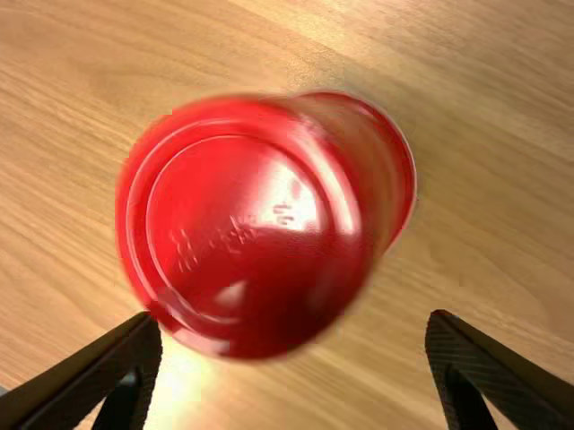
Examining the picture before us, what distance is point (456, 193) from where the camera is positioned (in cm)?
17.6

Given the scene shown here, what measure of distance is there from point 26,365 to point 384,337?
277 mm

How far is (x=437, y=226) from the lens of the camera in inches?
7.17

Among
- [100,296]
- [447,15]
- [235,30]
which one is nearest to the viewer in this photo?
[447,15]

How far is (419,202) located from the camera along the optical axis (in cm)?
18.1

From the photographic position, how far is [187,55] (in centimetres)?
18.6

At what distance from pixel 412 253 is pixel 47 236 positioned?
0.237 meters

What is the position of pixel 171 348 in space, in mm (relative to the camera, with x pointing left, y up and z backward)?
(81, -93, -240)

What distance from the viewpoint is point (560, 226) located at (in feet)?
0.557

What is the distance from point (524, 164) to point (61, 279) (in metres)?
0.293

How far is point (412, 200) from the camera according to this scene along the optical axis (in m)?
0.178

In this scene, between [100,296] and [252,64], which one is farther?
[100,296]

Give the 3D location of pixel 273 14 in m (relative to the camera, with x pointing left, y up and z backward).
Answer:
(0.008, 0.099, -0.172)

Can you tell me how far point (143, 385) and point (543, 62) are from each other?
0.194 metres

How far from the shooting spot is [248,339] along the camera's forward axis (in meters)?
0.085

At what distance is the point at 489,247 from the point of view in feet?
0.589

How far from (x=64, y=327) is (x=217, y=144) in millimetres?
254

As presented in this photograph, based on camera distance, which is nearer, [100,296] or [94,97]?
[94,97]

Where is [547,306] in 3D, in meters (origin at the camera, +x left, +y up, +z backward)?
(-0.134, -0.049, -0.181)

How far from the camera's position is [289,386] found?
0.227 meters

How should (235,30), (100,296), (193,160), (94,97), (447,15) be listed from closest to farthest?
1. (193,160)
2. (447,15)
3. (235,30)
4. (94,97)
5. (100,296)

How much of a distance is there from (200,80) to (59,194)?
0.409 ft

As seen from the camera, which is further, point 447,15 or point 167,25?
point 167,25
